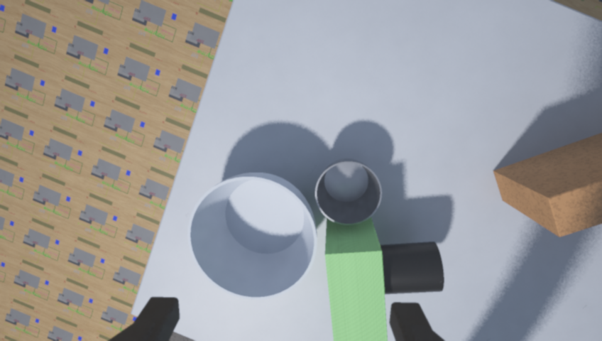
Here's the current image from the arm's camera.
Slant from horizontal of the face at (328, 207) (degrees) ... 83°
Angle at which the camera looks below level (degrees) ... 77°
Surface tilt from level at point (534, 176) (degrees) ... 90°
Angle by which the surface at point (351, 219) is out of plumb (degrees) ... 4°
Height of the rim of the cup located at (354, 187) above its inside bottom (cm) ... 5.2 centimetres
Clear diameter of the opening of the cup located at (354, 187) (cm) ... 6.2 centimetres
